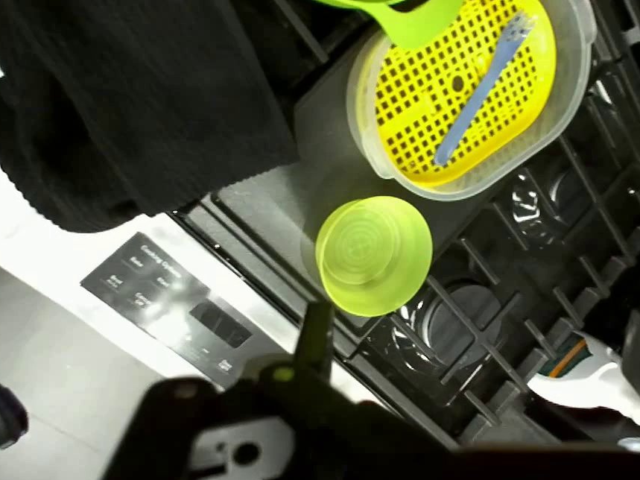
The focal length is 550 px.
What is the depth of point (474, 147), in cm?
56.5
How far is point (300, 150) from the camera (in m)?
0.505
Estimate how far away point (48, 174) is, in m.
0.362
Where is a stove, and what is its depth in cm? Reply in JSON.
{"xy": [461, 320], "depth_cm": 69.1}
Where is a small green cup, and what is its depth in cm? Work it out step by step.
Position in the image: (374, 256)
Opposite edges: (316, 267), (433, 246)
Size in pixels = √((433 − 316)² + (267 − 246)²) = 119 px
Physical size ≈ 12.0 cm
Depth = focal length × physical size ÷ size in pixels = 550 × 12.0 ÷ 119 = 55.5 cm
